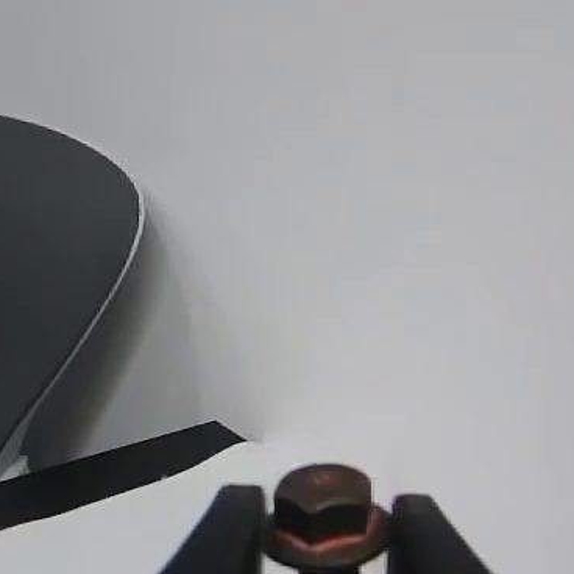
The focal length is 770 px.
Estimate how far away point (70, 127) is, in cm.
101.8
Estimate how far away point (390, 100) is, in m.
0.762
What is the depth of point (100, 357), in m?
1.049
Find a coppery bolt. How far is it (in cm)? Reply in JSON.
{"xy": [322, 499], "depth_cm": 10.7}
